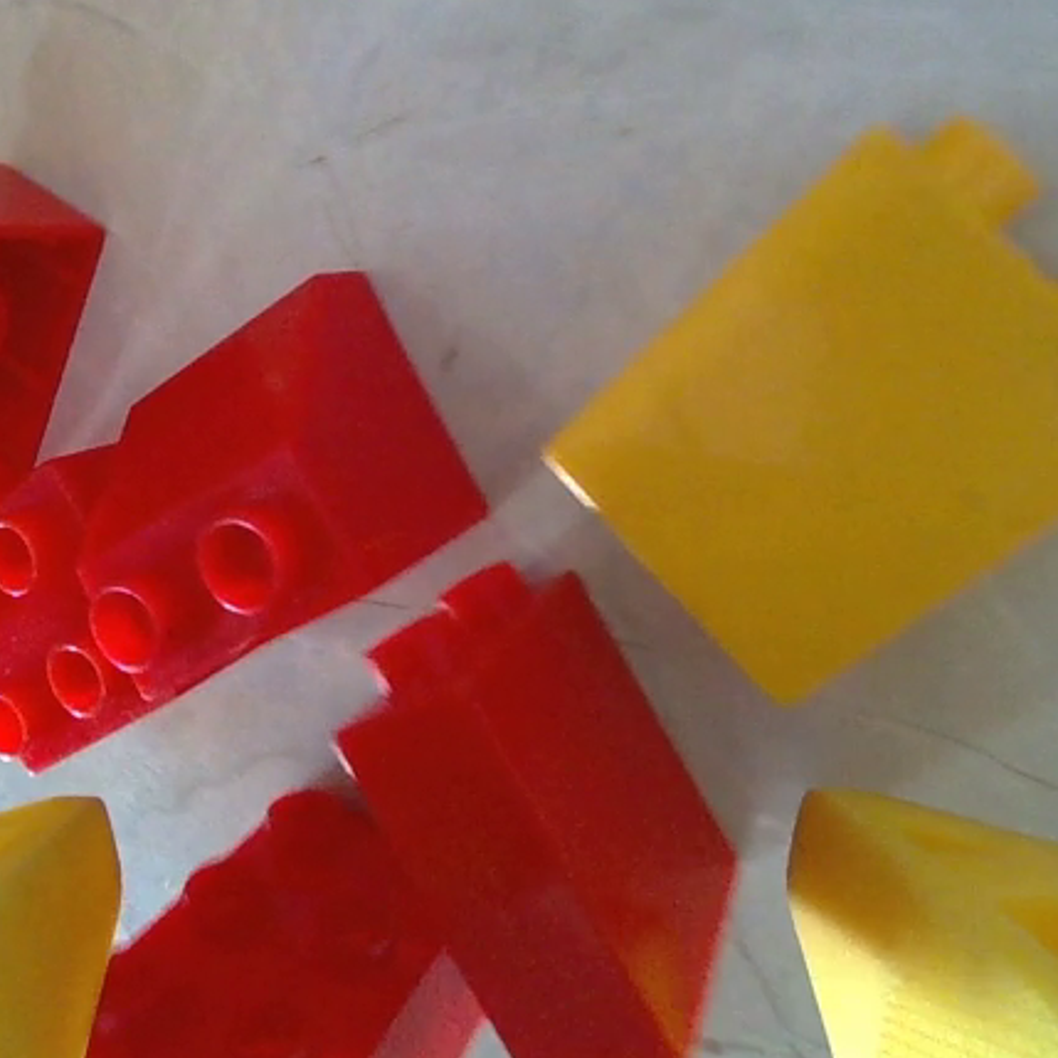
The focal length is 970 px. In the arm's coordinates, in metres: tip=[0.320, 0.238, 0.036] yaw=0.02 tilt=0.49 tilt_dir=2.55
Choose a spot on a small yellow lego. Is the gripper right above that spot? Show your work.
Small yellow lego: at (881, 403)
Going straight down, the gripper lands at: (450, 844)
Offset right in the image ≈ 0.036 m
Offset up in the image ≈ 0.043 m
Image right, in the arm's axes = (cos(yaw), sin(yaw)) = (cos(0.02), sin(0.02)) = (1.000, 0.020)
Image up, in the arm's axes = (-sin(yaw), cos(yaw)) = (-0.020, 1.000)
Move = offset right · image right + offset up · image up = 0.036 · (1.000, 0.020) + 0.043 · (-0.020, 1.000) = (0.035, 0.044) m
Goal = tip + move = (0.320, 0.238) + (0.035, 0.044) = (0.355, 0.282) m
Distance to move = √(0.035² + 0.044²) = 0.056 m
Lined up (within 0.02 m)? 0.056 ≥ 0.02, so no
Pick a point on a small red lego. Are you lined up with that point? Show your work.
Small red lego: at (289, 474)
Going straight down, the gripper lands at: (450, 844)
Offset right in the image ≈ -0.011 m
Offset up in the image ≈ 0.036 m
Image right, in the arm's axes = (cos(yaw), sin(yaw)) = (cos(0.02), sin(0.02)) = (1.000, 0.020)
Image up, in the arm's axes = (-sin(yaw), cos(yaw)) = (-0.020, 1.000)
Move = offset right · image right + offset up · image up = -0.011 · (1.000, 0.020) + 0.036 · (-0.020, 1.000) = (-0.012, 0.036) m
Goal = tip + move = (0.320, 0.238) + (-0.012, 0.036) = (0.308, 0.274) m
Distance to move = √((-0.012)² + 0.036²) = 0.038 m
Lined up (within 0.02 m)? 0.038 ≥ 0.02, so no
